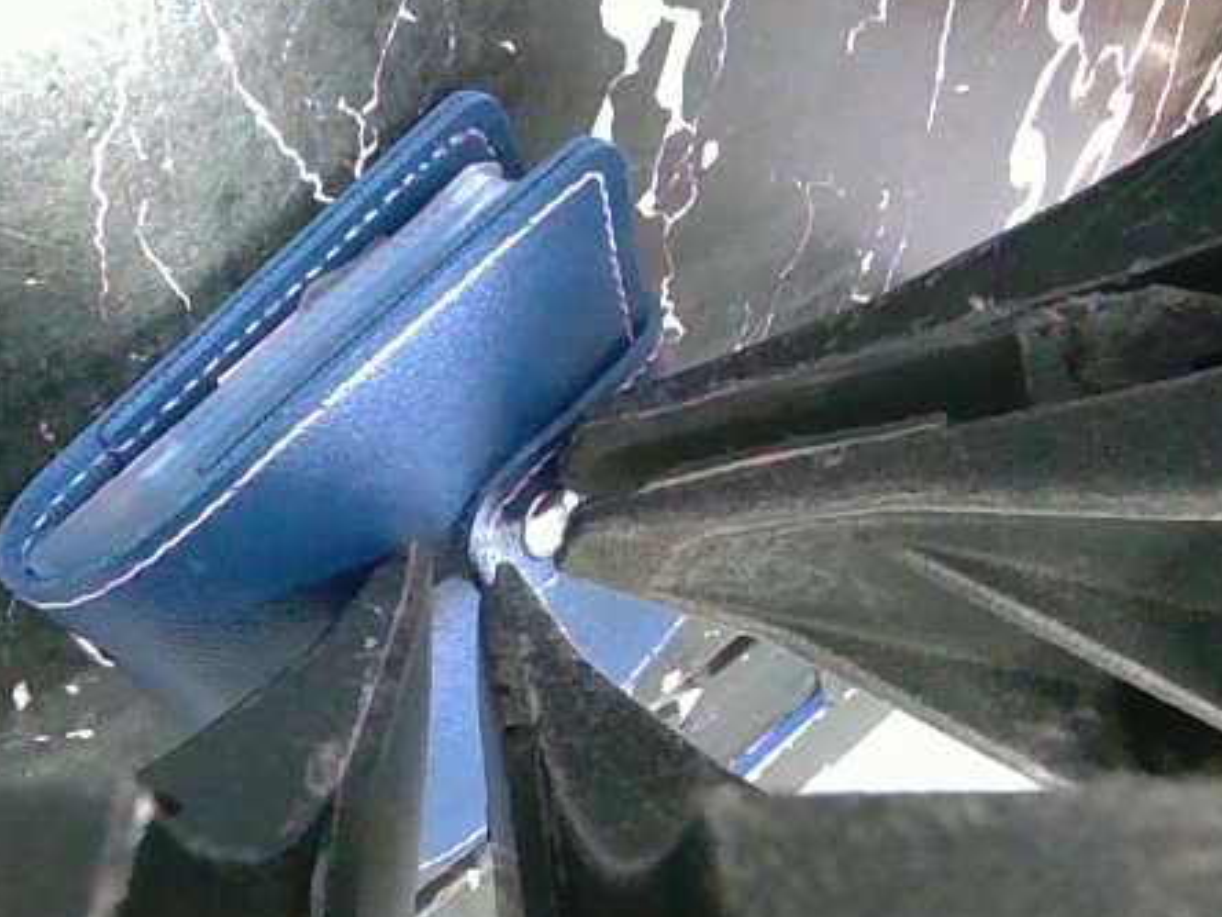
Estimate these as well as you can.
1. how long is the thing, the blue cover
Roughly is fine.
From one end to the other, the blue cover is roughly 8 centimeters.
